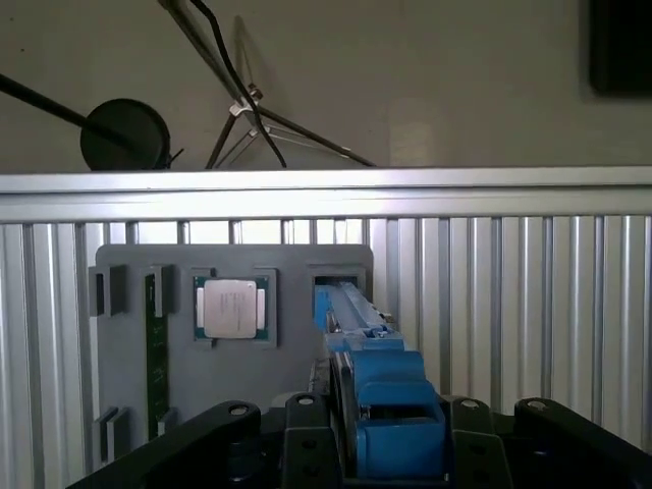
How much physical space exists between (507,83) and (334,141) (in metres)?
0.510

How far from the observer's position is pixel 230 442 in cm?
10.4

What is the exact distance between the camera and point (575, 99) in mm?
1115

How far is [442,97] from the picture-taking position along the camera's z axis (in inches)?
43.53

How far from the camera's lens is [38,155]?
1086mm

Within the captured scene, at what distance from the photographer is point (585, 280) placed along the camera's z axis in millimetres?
312

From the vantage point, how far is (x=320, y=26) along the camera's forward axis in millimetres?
1091

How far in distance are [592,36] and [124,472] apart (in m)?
1.451

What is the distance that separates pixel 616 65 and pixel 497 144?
1.222 ft

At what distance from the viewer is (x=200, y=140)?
108.5 cm

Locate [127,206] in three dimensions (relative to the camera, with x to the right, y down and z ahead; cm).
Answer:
(-14.9, -3.3, 30.3)

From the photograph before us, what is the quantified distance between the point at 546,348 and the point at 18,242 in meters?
0.413

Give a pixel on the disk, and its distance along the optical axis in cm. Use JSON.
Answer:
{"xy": [369, 351], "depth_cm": 12.7}

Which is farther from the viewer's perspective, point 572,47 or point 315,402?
point 572,47

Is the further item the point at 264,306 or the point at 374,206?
the point at 374,206

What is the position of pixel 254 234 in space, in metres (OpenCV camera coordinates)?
(-0.054, -0.012, 0.305)

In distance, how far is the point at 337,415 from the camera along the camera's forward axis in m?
0.127
